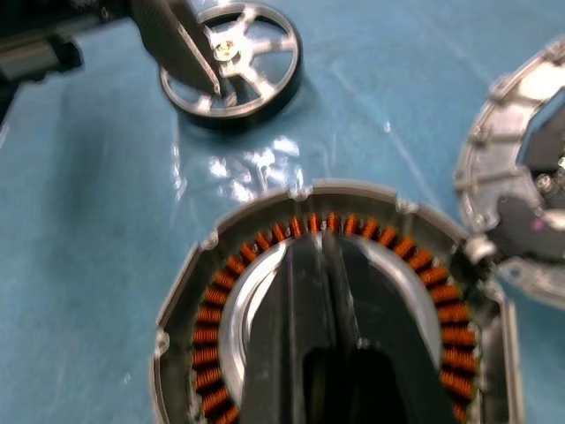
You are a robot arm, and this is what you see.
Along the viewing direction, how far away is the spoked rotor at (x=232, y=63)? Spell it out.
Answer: One hundred ninety millimetres
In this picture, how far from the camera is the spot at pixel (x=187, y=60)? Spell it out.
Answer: One hundred ten millimetres
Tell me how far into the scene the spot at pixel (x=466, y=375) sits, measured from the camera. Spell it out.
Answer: Eighty-four millimetres
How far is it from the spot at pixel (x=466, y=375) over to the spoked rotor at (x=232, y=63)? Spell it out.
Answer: One hundred seventy-six millimetres
